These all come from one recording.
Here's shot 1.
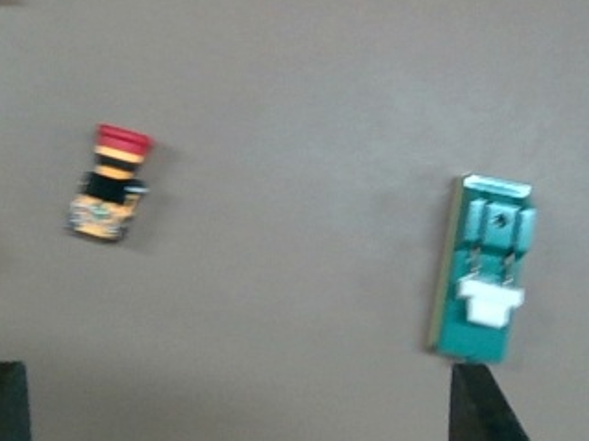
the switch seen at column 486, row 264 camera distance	18.4 inches
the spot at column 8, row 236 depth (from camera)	19.7 inches
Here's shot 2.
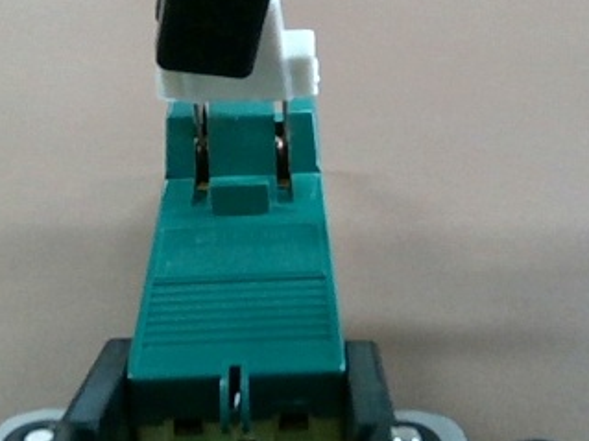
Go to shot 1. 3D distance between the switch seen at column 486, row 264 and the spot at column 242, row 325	6.6 inches
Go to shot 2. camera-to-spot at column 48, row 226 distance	9.0 inches
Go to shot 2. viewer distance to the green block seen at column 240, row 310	6.1 inches
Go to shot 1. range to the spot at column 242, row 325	19.7 inches
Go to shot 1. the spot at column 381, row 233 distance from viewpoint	19.7 inches
